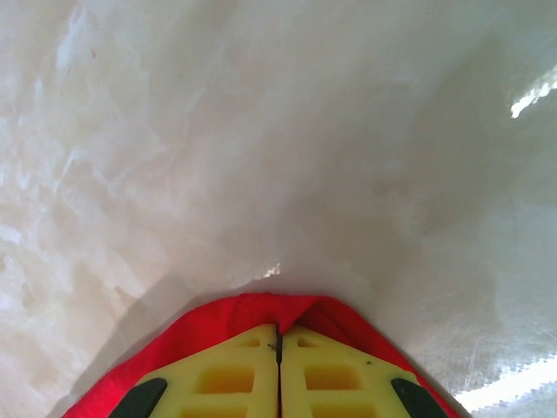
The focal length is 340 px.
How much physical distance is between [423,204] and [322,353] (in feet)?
0.13

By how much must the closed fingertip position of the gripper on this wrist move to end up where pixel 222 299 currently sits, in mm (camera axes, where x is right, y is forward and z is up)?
(-17, 9, 10)

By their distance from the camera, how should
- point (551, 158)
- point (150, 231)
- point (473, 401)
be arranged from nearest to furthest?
point (551, 158) < point (473, 401) < point (150, 231)

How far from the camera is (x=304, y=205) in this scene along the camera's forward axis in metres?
0.08

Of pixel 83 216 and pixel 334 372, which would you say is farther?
pixel 83 216

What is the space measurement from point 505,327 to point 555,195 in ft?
0.10

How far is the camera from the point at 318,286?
0.09m

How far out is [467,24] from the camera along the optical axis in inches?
2.40

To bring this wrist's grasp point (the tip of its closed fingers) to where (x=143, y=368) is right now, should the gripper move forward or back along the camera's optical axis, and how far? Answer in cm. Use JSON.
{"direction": "forward", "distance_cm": 2.4}

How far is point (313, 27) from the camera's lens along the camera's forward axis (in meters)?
0.07

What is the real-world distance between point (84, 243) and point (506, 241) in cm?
12.3

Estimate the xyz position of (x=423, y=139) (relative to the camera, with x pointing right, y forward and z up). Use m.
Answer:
(0.030, 0.070, 0.015)

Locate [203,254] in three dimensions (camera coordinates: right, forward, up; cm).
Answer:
(-2.2, 9.9, -1.2)

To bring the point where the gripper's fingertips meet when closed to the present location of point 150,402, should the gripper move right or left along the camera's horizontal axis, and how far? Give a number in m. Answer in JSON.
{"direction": "left", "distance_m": 0.022}

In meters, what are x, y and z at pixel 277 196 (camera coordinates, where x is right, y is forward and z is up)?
(0.000, 0.085, 0.004)

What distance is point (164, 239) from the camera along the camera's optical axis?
10.3cm

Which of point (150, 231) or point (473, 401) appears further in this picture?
point (150, 231)

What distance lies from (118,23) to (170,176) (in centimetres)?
4.0

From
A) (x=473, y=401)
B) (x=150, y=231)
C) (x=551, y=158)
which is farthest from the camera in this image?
(x=150, y=231)

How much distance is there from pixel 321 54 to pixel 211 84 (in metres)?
0.03

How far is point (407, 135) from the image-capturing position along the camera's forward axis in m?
0.07

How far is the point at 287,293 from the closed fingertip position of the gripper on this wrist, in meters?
0.01

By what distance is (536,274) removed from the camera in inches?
2.74

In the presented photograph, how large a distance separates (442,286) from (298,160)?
0.143 ft

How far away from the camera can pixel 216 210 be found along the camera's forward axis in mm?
93

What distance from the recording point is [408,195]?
2.91 inches
